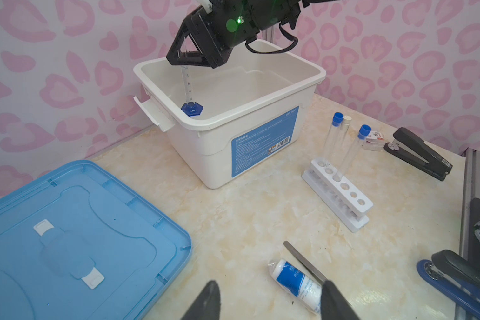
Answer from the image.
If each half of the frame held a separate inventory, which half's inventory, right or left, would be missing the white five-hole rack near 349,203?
left
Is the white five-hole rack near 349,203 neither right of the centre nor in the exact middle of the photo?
no
